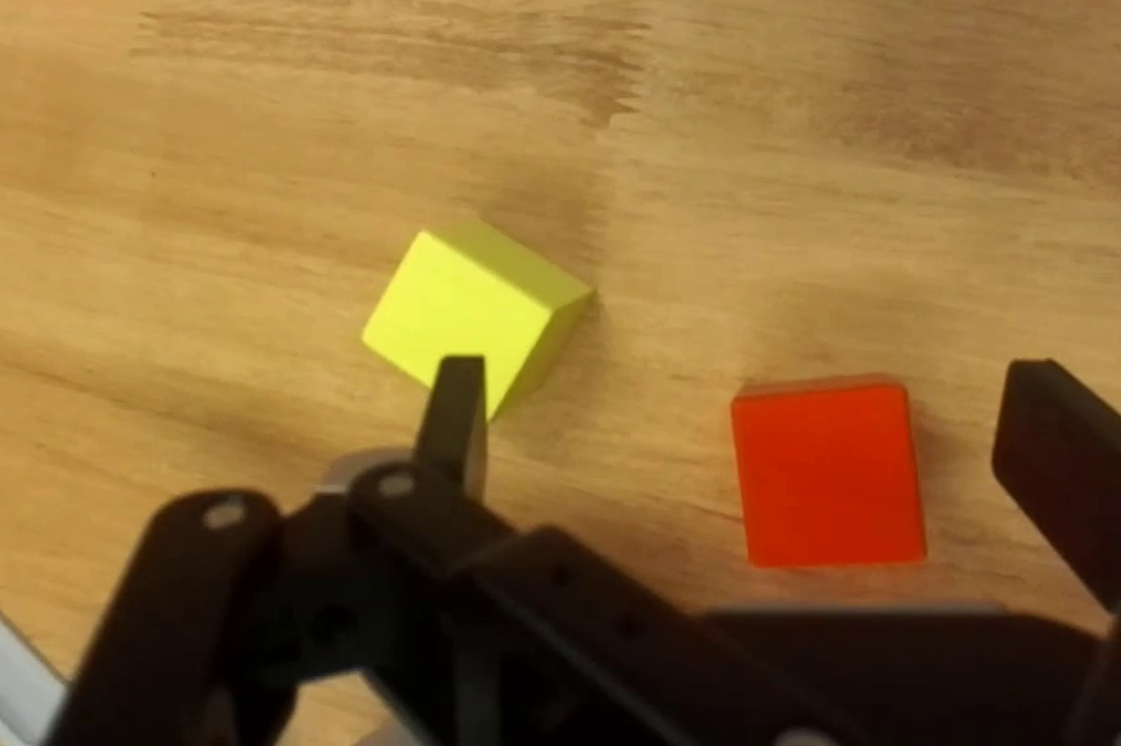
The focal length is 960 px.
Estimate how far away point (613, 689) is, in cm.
7.7
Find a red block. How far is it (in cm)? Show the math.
Pixel: (821, 433)
Endpoints: (818, 381), (837, 565)
Span in the image = sqrt((837 - 818)^2 + (565 - 381)^2) = 185 px
Actual span: about 3.5 cm
Distance from the camera = focal length * actual span / span in the image = 960 * 3.5 / 185 = 18.2 cm
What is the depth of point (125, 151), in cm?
25.3
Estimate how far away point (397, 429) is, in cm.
23.2
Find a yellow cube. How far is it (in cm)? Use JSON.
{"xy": [478, 299], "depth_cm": 19.7}
